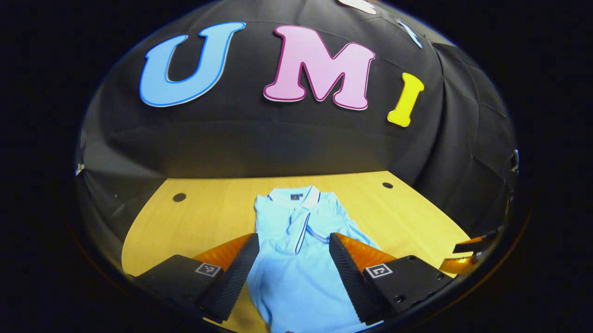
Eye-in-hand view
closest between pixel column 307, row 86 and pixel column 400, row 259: Pixel column 400, row 259.
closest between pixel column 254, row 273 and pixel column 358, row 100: Pixel column 254, row 273.
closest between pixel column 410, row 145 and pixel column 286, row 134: Pixel column 286, row 134.
